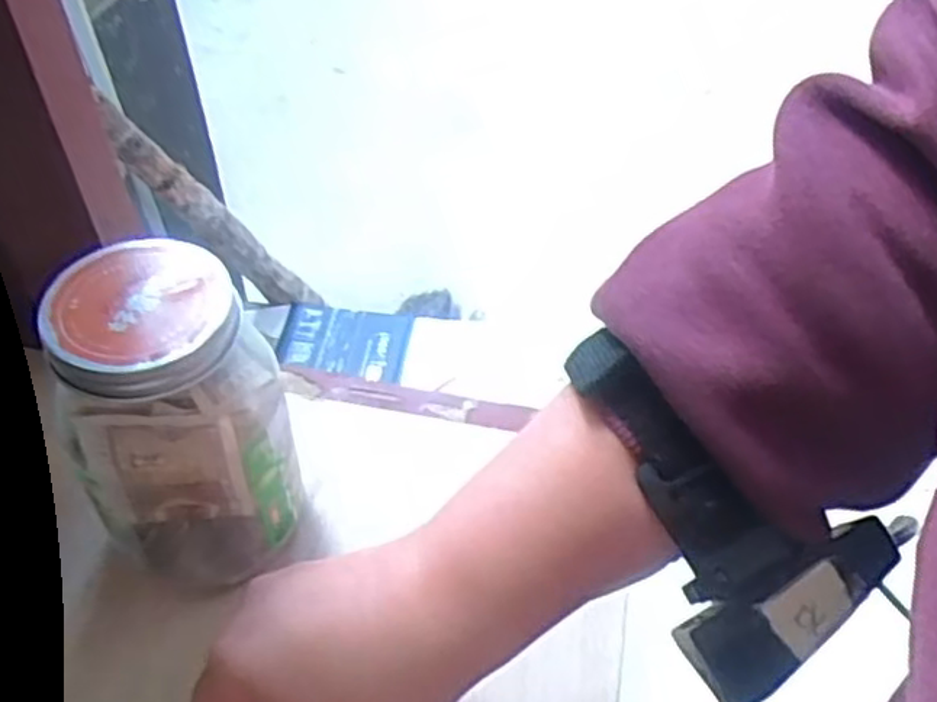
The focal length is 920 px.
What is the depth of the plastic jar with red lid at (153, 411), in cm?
34.5
